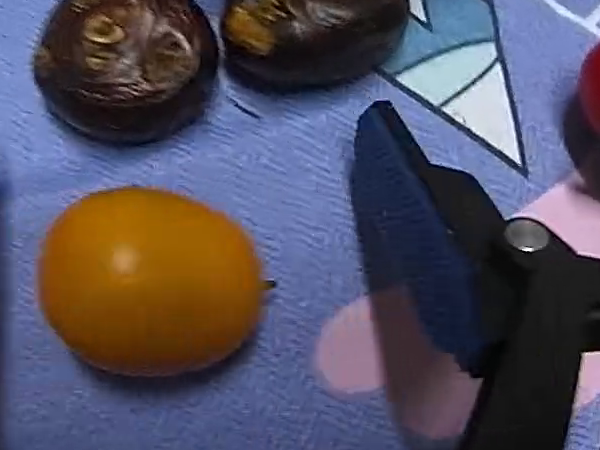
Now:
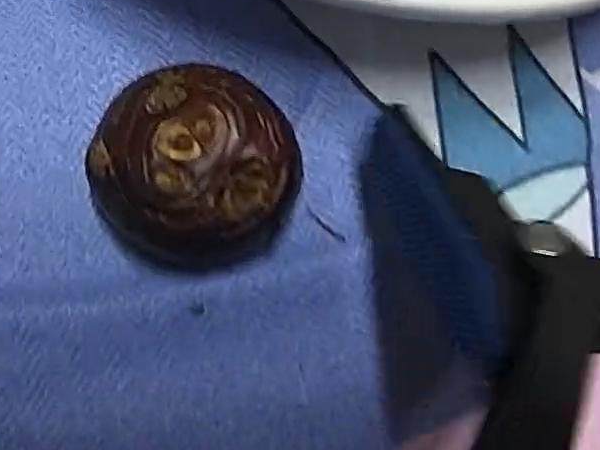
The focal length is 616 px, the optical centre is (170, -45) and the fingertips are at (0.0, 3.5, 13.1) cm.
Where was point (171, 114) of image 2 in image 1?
[95, 9]
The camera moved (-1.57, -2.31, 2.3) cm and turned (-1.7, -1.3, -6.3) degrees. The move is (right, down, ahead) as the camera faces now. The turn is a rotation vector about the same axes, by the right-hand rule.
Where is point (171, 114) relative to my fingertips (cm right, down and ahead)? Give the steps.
Same point in image 1: (95, 9)
Lens distortion: small
With the camera's turn undone = (95, 9) rotated by (1.7, 1.3, 6.3) degrees = (105, -17)
Shift in y = -17 - 114 = -131 px
Pixels from centre = -17 - (-45) = 28 px
Depth = (focal length * move down - pixels from centre * move ahead) / shift = (616 * (-2.31) - 28 * 2.3) / (-131) = (-1422.96 - 64.4) / (-131) = -1487.36 / (-131) = 11.4 cm
Right of the camera = (x - centre x) * depth / focal length = (171 - 170) * 11.4 / 616 = 0.0 cm
Down from the camera = (y - centre y) * depth / focal length = (114 - (-45)) * 11.4 / 616 = 2.9 cm
From the fingertips = (right, down, depth) - fingertips = (0.0, 2.9, 11.4) - (0.0, 3.5, 13.1) = (0.0, -0.6, -1.7) cm
Would closing now pinch that exact spot? yes
